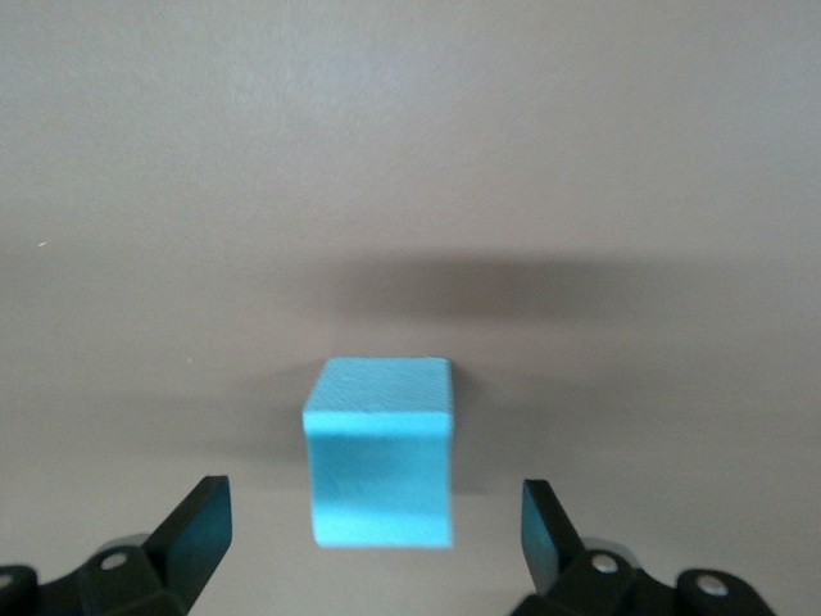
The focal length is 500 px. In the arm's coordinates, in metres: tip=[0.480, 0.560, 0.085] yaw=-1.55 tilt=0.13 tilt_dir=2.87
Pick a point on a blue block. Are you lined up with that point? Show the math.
Blue block: at (377, 416)
Spot straight below the gripper: (388, 439)
Error right in the picture ≈ -0.005 m
Error up in the picture ≈ 0.009 m
Picture right, in the arm's axes = (cos(yaw), sin(yaw)) = (cos(-1.55), sin(-1.55)) = (0.021, -1.000)
Picture up, in the arm's axes = (-sin(yaw), cos(yaw)) = (1.000, 0.021)
Move = error right * picture right + error up * picture up = -0.005 * (0.021, -1.000) + 0.009 * (1.000, 0.021) = (0.009, 0.005) m
New position = tip + move = (0.480, 0.560) + (0.009, 0.005) = (0.489, 0.565) m
Distance to move = sqrt(0.009^2 + 0.005^2) = 0.010 m
Lined up (within 0.02 m)? 0.010 < 0.02, so yes
